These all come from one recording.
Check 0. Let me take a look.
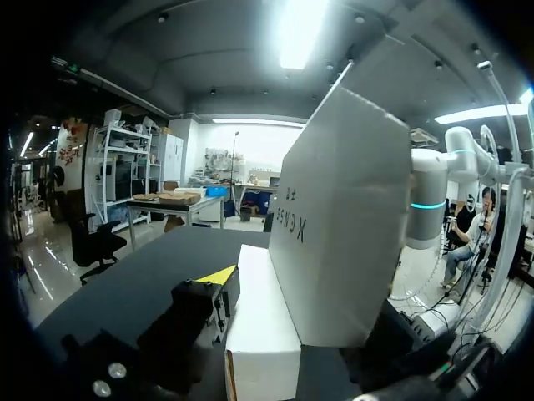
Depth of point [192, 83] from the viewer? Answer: about 3.06 m
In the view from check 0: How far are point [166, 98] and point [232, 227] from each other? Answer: about 3.17 m
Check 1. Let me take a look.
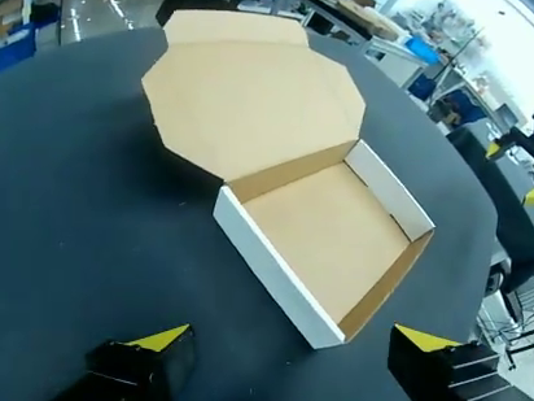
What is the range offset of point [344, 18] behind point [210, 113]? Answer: about 0.98 m
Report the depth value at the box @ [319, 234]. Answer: about 0.26 m
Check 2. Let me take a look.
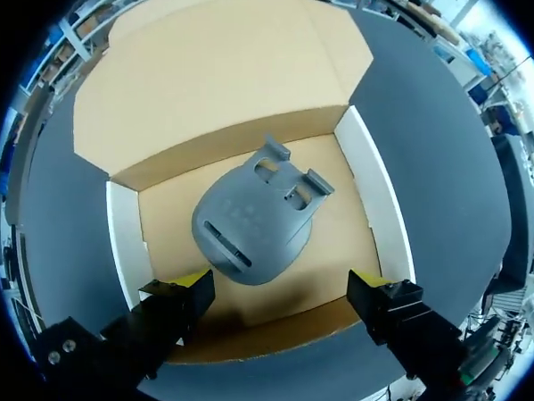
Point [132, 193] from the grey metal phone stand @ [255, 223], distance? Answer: about 0.13 m
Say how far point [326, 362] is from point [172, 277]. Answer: about 0.16 m
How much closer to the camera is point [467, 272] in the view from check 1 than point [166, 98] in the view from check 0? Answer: 2.40 m
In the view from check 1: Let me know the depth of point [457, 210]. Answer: about 0.41 m
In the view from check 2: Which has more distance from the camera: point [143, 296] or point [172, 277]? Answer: point [172, 277]
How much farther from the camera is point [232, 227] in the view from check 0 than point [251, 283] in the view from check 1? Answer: 3.04 m
